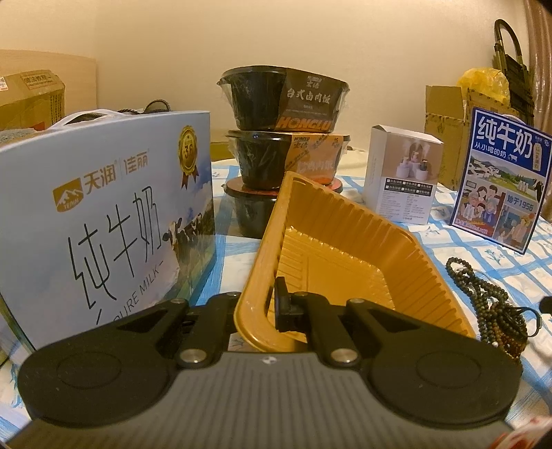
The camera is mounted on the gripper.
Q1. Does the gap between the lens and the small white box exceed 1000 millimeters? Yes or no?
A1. No.

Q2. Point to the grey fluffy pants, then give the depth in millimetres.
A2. Not in the image.

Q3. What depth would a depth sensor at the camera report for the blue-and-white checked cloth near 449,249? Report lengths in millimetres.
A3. About 390 millimeters.

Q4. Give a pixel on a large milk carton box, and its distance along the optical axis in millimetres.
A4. 104,214, 117 millimeters

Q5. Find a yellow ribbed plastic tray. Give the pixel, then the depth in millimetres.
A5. 345,249, 341 millimeters

